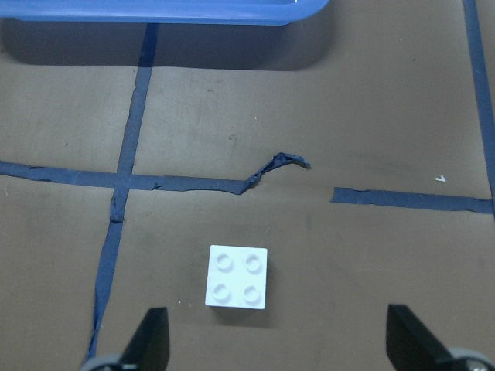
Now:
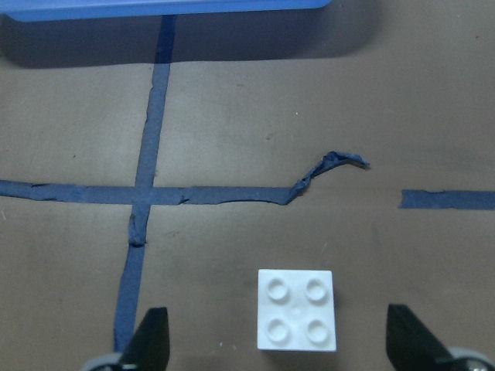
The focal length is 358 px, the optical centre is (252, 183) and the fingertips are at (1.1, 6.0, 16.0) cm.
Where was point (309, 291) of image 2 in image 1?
[248, 264]
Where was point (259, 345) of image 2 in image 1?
[206, 303]
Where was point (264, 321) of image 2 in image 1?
[212, 285]
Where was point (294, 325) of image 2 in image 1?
[234, 289]
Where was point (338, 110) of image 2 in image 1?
[290, 117]
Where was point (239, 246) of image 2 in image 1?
[199, 226]
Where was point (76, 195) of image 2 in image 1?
[67, 178]
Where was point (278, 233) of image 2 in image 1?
[231, 217]
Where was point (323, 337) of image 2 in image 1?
[255, 298]
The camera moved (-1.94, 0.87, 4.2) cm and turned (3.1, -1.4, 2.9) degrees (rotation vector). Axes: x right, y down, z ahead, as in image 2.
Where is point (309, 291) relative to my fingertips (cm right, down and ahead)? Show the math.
In image 1: (248, 264)
Lens distortion: small
Corrected for the turn = (248, 264) rotated by (-3.1, 1.4, -2.9) degrees = (261, 285)
Shift in x = 261 - 309 = -48 px
Pixels from centre = 261 - 252 = 9 px
Depth = (focal length * move right - pixels from centre * move ahead) / shift = (358 * (-1.94) - 9 * 4.2) / (-48) = (-694.52 - 37.8) / (-48) = -732.32 / (-48) = 15.3 cm
Right of the camera = (x - centre x) * depth / focal length = (309 - 252) * 15.3 / 358 = 2.4 cm
Down from the camera = (y - centre y) * depth / focal length = (291 - 183) * 15.3 / 358 = 4.6 cm
From the fingertips = (right, down, depth) - fingertips = (2.4, 4.6, 15.3) - (1.1, 6.0, 16.0) = (1.3, -1.4, -0.7) cm
Between the fingers? maybe
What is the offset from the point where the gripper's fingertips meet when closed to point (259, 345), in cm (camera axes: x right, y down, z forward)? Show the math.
In image 1: (206, 303)
Lens distortion: small
Corrected for the turn = (206, 303) rotated by (-3.1, 1.4, -2.9) degrees = (221, 327)
Shift in x = 221 - 259 = -38 px
Pixels from centre = 221 - 252 = -31 px
Depth = (focal length * move right - pixels from centre * move ahead) / shift = (358 * (-1.94) - (-31) * 4.2) / (-38) = (-694.52 - (-130.2)) / (-38) = -564.32 / (-38) = 14.9 cm
Right of the camera = (x - centre x) * depth / focal length = (259 - 252) * 14.9 / 358 = 0.3 cm
Down from the camera = (y - centre y) * depth / focal length = (345 - 183) * 14.9 / 358 = 6.7 cm
From the fingertips = (right, down, depth) - fingertips = (0.3, 6.7, 14.9) - (1.1, 6.0, 16.0) = (-0.8, 0.7, -1.1) cm
Between the fingers? yes
